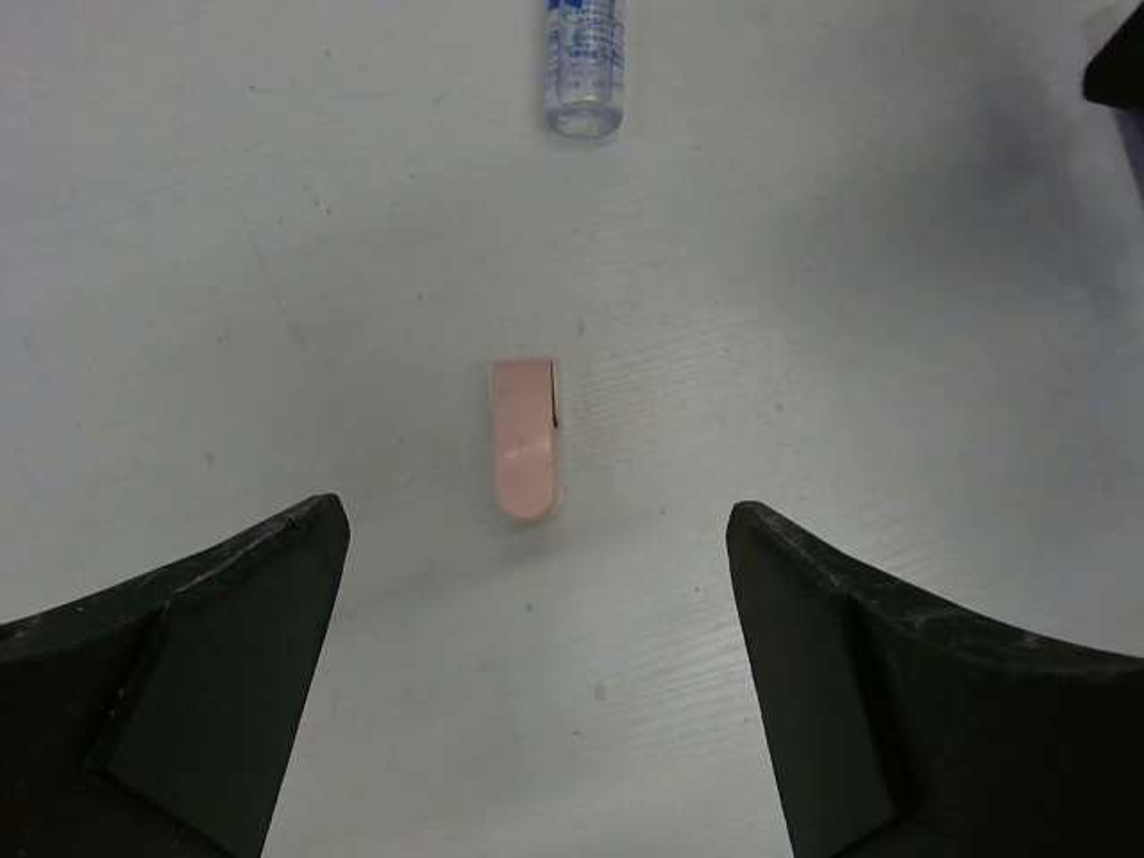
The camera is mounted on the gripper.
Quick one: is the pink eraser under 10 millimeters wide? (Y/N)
N

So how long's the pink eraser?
61 millimeters

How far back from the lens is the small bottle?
282 millimeters

